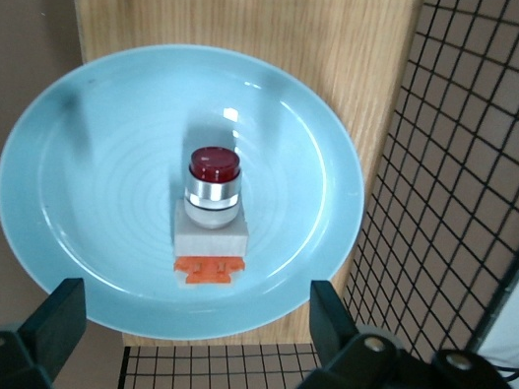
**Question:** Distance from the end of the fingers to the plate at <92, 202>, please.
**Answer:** 84 millimeters

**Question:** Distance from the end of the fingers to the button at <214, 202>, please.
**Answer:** 44 millimeters

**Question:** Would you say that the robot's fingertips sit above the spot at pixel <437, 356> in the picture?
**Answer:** yes

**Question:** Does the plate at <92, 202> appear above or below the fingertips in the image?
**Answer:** above

